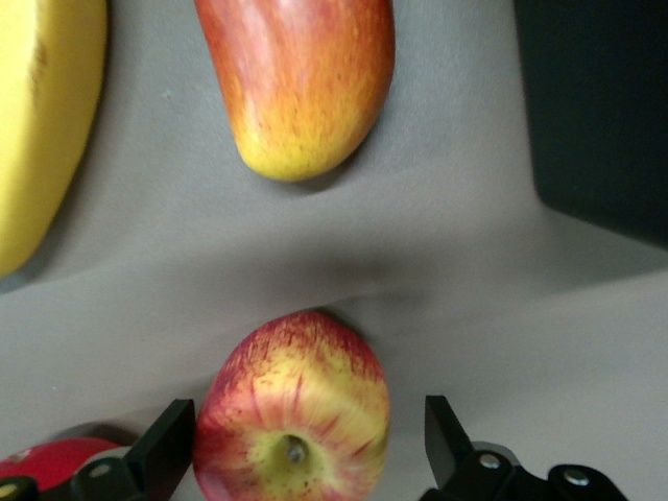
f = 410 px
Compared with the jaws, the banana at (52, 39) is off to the left.
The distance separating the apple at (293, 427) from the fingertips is 4 cm.
